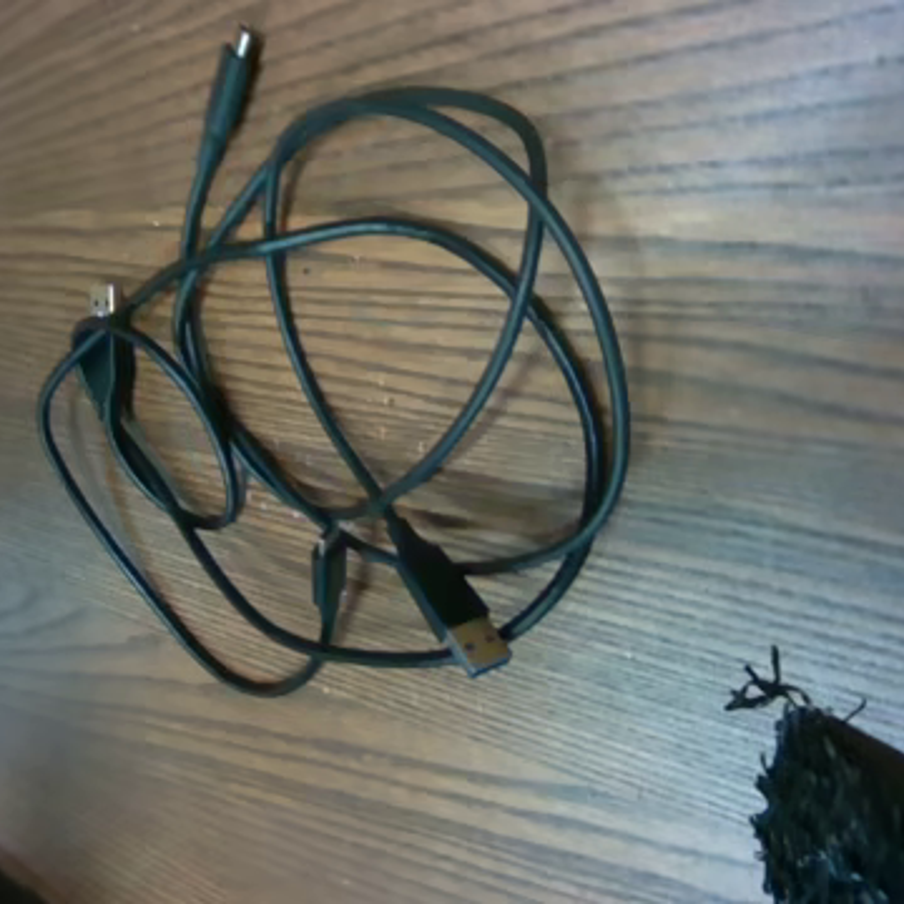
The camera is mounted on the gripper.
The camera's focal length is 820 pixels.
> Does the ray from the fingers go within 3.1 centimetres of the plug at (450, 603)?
No.
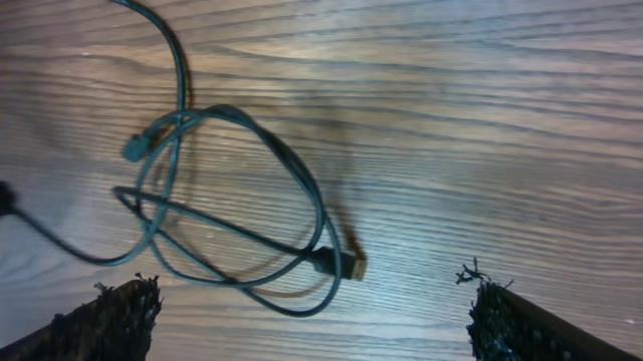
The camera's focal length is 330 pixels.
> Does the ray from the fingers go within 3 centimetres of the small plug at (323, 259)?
No.
